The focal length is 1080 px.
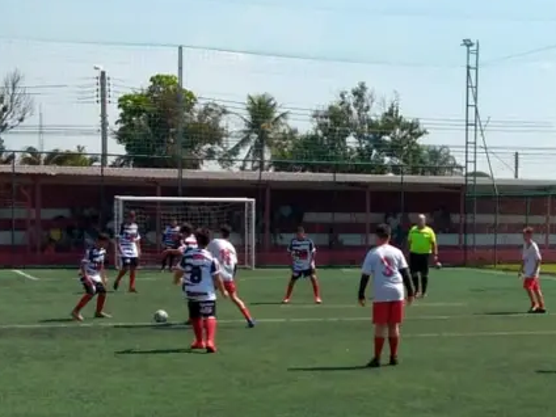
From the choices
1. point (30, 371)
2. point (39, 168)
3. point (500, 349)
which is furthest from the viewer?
point (39, 168)

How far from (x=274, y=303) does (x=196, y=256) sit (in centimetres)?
812

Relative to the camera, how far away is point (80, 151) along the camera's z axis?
42.9 metres

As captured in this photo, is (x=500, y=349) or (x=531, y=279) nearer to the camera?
(x=500, y=349)

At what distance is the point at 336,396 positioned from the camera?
424 inches

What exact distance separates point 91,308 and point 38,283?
8.03m

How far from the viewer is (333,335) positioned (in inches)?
652

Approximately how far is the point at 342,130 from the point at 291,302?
79.3 feet

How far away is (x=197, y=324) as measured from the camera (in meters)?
14.5

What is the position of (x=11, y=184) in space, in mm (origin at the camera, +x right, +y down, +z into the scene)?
(-9597, -859, 40035)

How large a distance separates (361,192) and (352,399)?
34790mm

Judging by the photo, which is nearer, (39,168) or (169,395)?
(169,395)

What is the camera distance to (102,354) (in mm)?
14143

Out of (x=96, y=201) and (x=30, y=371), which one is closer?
(x=30, y=371)

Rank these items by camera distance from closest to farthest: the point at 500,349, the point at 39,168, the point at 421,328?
the point at 500,349, the point at 421,328, the point at 39,168

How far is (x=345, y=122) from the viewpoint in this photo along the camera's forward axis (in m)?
47.5

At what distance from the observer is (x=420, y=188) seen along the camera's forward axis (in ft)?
144

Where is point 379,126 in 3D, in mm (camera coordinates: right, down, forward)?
(5129, -4129, 54536)

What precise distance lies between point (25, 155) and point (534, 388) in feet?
113

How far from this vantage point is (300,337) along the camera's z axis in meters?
16.2

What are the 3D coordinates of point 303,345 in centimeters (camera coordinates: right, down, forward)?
(36, 192, 1514)

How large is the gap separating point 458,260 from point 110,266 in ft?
44.1

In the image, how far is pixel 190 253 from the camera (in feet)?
47.9
